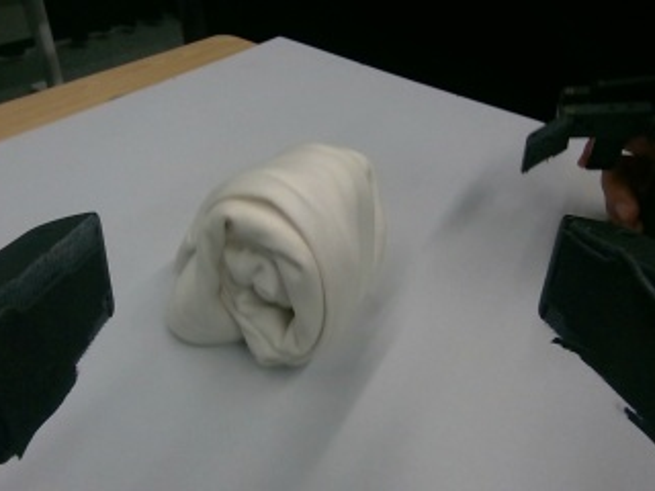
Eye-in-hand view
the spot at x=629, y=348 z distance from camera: 7.2 centimeters.
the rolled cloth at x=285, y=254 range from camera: 17.5 centimeters.
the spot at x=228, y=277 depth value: 20.2 centimeters.
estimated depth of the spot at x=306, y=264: 17.7 centimeters.
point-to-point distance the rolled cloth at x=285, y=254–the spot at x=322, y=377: 8.8 centimeters.
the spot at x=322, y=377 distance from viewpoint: 23.3 centimeters.
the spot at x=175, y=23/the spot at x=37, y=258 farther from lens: The spot at x=175, y=23.
